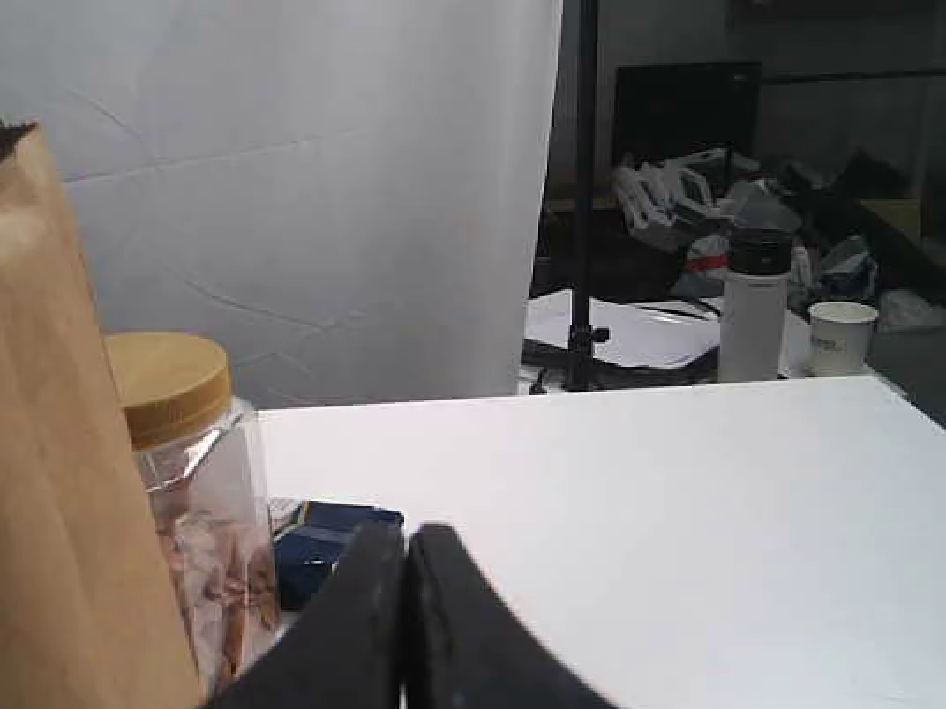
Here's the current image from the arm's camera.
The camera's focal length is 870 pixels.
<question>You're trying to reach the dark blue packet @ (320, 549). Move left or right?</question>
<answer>Left.</answer>
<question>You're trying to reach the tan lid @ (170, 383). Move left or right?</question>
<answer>Left.</answer>
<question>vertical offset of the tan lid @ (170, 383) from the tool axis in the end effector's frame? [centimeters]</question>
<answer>Down: 4.6 centimeters.</answer>
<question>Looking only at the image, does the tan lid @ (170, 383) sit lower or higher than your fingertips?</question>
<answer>Higher.</answer>
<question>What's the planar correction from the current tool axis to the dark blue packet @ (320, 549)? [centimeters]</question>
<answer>Left: 3.7 centimeters, down: 17.0 centimeters.</answer>
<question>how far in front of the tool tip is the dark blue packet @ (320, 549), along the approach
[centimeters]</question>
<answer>Approximately 30.7 centimeters.</answer>
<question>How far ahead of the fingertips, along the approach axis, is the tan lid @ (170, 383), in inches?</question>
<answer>Approximately 9.0 inches.</answer>
